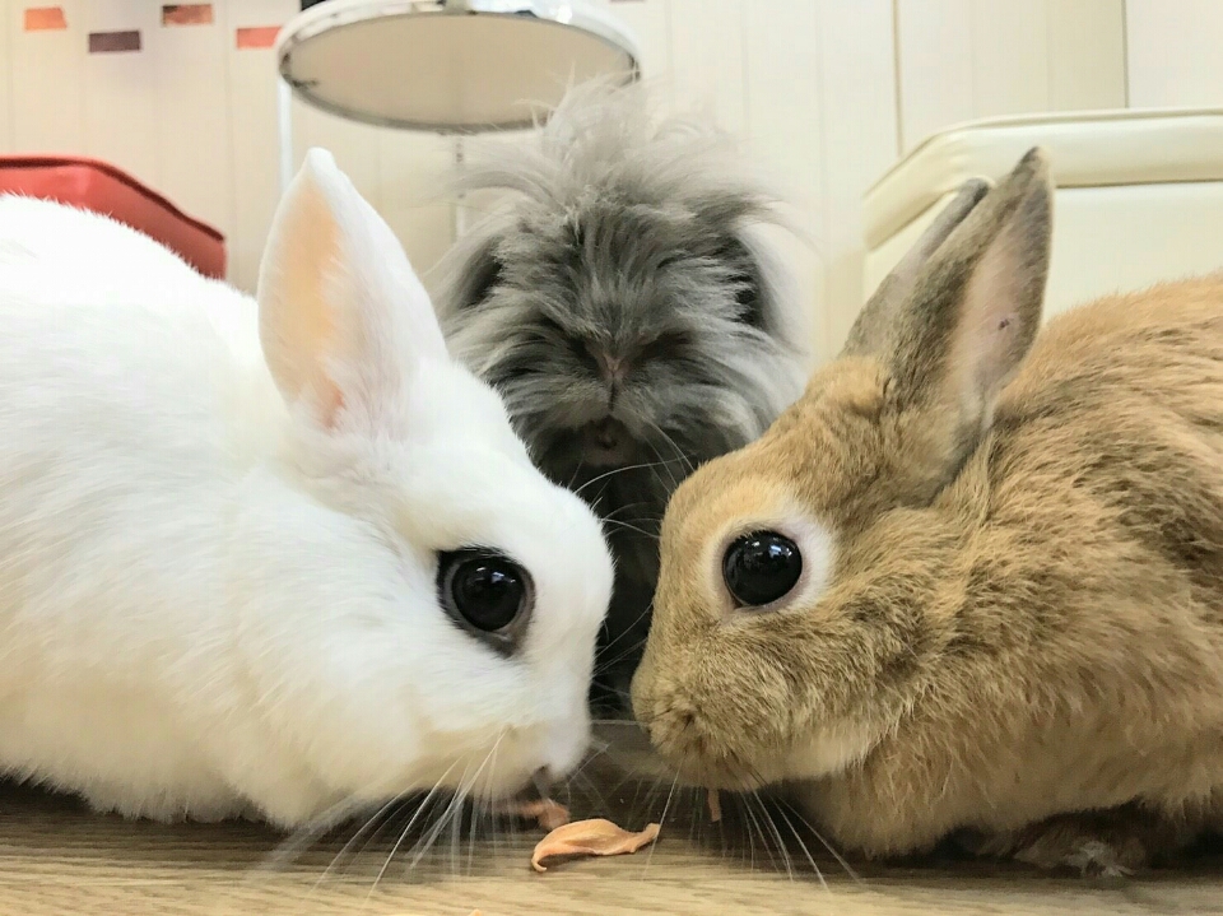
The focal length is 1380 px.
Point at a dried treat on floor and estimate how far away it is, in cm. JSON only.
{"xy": [590, 841], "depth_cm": 31.1}
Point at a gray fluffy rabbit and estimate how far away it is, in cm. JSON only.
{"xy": [624, 322], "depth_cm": 39.2}
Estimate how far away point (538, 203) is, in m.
0.408
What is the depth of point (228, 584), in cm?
29.2
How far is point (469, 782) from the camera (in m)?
0.300
